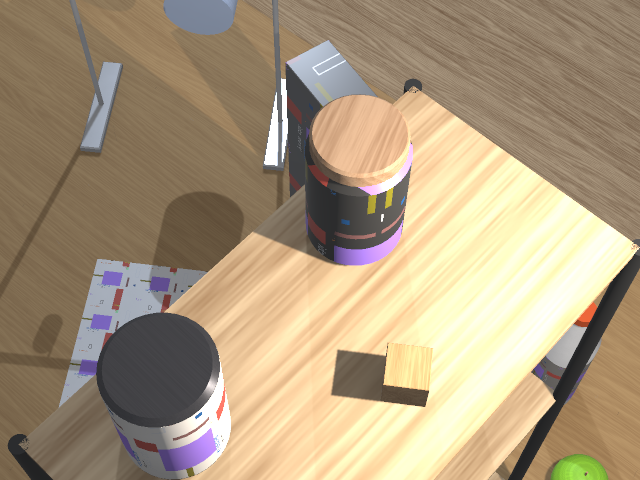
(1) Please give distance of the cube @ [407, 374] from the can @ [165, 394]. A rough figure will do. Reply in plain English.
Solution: Around 18 cm.
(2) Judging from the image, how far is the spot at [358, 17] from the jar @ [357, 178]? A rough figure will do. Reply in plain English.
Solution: 204 cm or so.
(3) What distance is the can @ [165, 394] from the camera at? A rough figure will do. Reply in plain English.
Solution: The depth is 64 cm.
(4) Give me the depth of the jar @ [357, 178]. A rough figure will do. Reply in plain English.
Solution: Its depth is about 70 cm.
